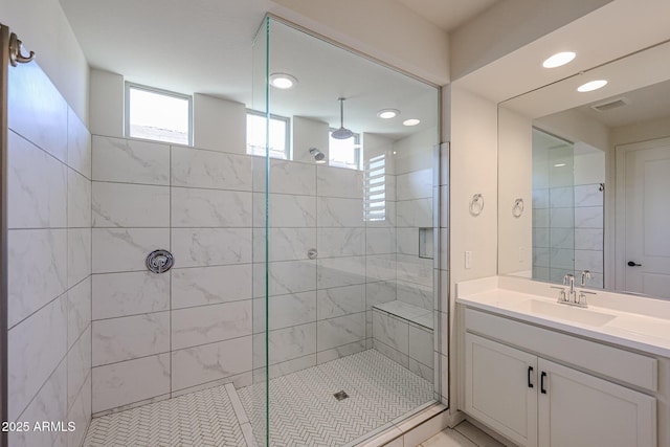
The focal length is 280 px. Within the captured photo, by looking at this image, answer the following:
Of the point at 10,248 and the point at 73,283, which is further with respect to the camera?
the point at 73,283

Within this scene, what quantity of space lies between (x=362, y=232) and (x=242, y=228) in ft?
3.58

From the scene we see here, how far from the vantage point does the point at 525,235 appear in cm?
216

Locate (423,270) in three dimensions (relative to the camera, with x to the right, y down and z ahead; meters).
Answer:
(0.74, 0.39, 2.29)

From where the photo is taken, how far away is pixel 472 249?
2.04 meters

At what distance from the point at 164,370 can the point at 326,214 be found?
5.75ft

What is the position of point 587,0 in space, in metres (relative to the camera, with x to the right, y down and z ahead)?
(1.16, -1.02, 1.26)

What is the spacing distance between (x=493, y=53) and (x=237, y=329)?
8.89 ft

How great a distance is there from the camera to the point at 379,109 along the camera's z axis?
7.38ft

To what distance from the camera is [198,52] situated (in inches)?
68.8

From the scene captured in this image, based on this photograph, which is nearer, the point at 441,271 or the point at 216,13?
the point at 216,13

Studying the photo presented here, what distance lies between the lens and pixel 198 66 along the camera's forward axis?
6.25 ft

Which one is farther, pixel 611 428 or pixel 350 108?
pixel 350 108

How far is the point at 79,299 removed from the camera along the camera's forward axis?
1.60m

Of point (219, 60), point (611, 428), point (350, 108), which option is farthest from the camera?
point (350, 108)

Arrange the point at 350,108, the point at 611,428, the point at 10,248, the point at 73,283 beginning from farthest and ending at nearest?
the point at 350,108 → the point at 73,283 → the point at 611,428 → the point at 10,248

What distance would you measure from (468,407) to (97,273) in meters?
2.66

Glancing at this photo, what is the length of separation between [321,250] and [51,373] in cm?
176

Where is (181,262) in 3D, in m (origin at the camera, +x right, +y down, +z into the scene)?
(-1.20, 0.30, 2.15)

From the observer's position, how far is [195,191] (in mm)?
2203

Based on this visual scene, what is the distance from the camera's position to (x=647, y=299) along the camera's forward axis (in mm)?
1547

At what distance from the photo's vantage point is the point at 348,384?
7.39 ft

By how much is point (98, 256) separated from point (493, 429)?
2.81 m
